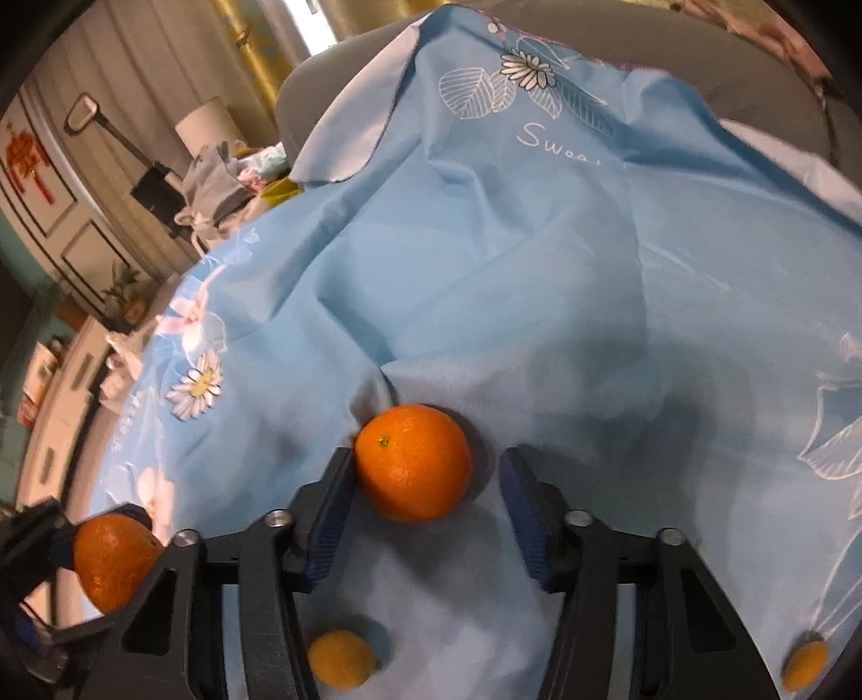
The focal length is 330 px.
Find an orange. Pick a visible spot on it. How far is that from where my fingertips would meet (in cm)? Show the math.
Where the fingertips would meet: pixel (432, 461), depth: about 12.9 cm
Orange: pixel (414, 465), depth: about 10.3 cm
Forward = object depth - fingertip depth = 10.3 - 12.9 = -2.6 cm
Right of the fingertips: about -0.6 cm
Down from the fingertips: about -0.6 cm
Total distance = sqrt(forward^2 + right^2 + down^2) = sqrt((-2.6)^2 + (-0.6)^2 + (-0.6)^2) = 2.7 cm
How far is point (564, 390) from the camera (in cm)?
10.7
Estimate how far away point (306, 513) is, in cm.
7.9
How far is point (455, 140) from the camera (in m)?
0.25
